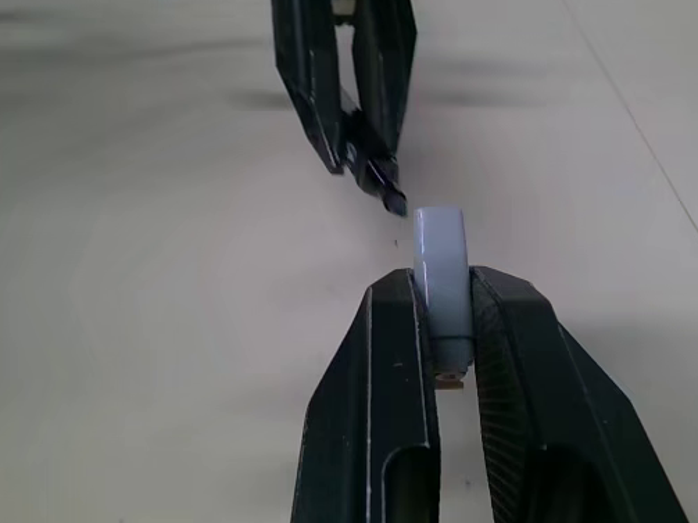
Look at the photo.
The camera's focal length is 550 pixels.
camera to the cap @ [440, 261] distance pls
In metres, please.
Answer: 0.094 metres from the camera.
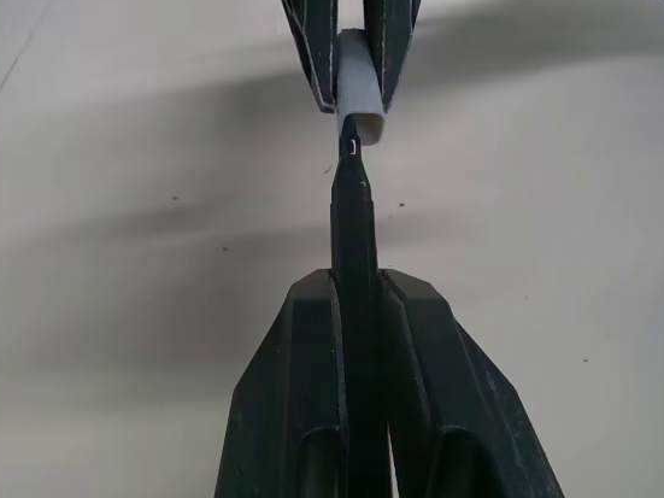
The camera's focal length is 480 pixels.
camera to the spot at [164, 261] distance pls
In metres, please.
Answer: 0.183 metres from the camera.
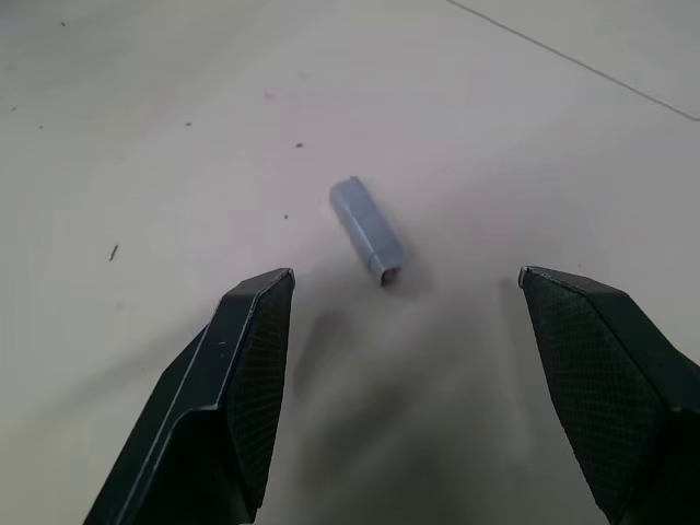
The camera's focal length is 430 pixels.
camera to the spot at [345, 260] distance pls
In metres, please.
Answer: 0.125 metres from the camera.
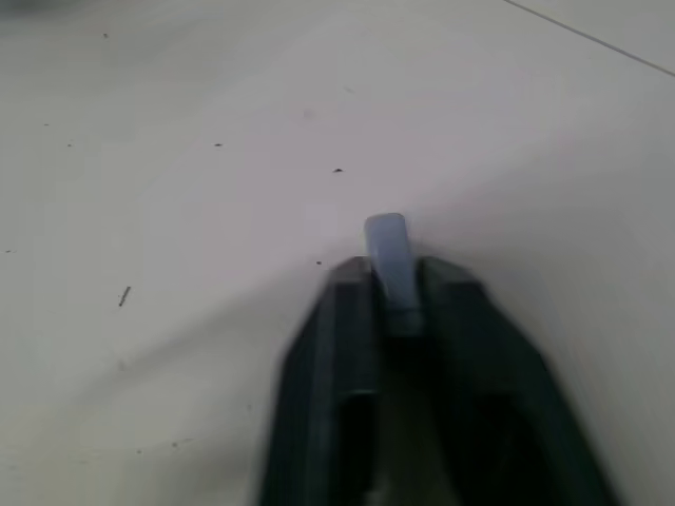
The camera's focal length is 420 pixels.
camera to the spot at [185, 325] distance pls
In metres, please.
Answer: 0.102 metres from the camera.
